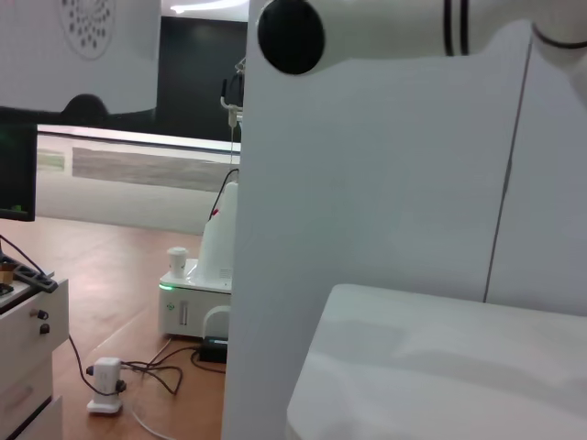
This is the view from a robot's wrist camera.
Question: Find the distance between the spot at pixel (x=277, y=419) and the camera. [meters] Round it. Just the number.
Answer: 0.89

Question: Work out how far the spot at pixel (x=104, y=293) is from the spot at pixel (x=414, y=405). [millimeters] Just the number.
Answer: 2271

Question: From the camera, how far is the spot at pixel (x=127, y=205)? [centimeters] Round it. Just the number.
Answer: 408

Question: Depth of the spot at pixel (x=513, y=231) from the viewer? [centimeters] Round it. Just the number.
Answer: 77

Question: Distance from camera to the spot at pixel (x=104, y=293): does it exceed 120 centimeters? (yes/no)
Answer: Yes

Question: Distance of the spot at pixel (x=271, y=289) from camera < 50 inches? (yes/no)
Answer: Yes

